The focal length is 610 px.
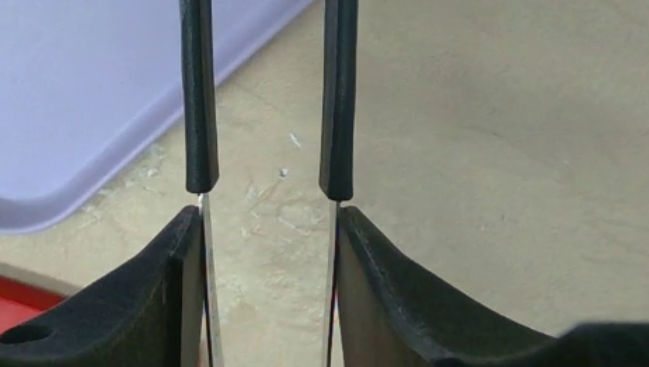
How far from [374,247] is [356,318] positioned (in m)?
0.016

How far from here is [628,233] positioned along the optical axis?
9.98 inches

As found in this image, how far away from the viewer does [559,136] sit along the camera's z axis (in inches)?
9.29

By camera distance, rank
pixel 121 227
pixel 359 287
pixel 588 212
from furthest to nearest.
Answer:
pixel 588 212
pixel 121 227
pixel 359 287

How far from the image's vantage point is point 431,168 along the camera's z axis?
0.233 m

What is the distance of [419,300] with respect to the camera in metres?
0.090

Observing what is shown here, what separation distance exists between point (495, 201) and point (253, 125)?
3.87 inches

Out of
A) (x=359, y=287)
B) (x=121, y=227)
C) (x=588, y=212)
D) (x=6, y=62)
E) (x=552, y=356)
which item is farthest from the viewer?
(x=588, y=212)

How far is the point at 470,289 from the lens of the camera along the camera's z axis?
0.830ft

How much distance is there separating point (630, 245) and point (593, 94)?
0.220 ft

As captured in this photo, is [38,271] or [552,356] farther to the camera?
[38,271]

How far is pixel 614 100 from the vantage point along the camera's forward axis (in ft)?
0.767

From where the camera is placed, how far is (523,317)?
261mm

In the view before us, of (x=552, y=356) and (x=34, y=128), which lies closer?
(x=552, y=356)

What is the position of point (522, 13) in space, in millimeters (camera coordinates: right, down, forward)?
(70, -60, 218)

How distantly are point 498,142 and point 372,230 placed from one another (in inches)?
4.85

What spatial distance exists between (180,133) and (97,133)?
29 millimetres

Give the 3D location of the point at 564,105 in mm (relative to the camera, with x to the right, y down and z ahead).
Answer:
(88, -29, 232)

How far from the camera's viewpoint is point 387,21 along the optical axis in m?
0.213

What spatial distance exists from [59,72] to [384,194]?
0.125m

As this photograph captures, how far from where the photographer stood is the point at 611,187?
0.806 ft

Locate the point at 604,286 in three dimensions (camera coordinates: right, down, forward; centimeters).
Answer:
(11.5, 4.2, 26.1)
